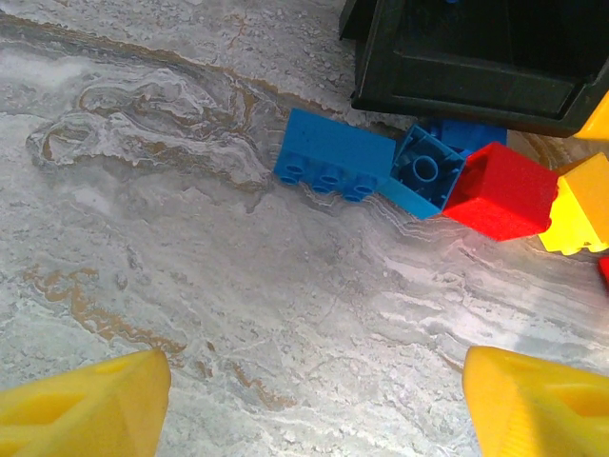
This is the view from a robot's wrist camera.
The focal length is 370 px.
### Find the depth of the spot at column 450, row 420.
Somewhere near 18.0 centimeters.

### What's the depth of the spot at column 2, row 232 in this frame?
I'd say 15.2 centimeters.

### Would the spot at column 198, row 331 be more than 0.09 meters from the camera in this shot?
Yes.

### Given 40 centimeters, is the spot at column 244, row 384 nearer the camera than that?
Yes.

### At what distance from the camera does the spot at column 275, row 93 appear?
19.0 centimeters, roughly.

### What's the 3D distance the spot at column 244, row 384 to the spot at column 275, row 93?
14.0 centimeters or so.

